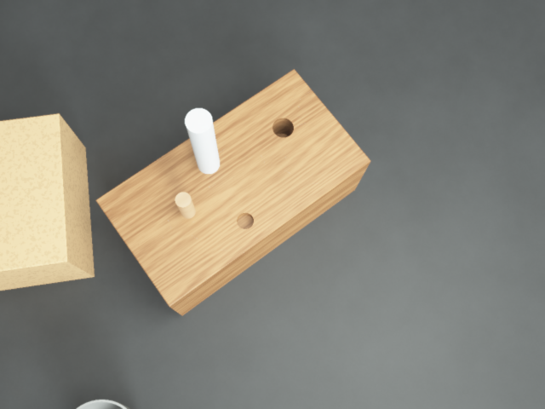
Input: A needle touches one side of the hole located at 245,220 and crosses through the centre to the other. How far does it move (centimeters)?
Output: 1.0
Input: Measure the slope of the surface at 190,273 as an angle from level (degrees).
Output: 0
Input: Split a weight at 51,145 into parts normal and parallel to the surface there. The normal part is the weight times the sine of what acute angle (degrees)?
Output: 90
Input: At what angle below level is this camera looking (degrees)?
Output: 74
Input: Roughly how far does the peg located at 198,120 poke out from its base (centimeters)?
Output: 6.4
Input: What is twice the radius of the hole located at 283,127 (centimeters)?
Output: 1.4
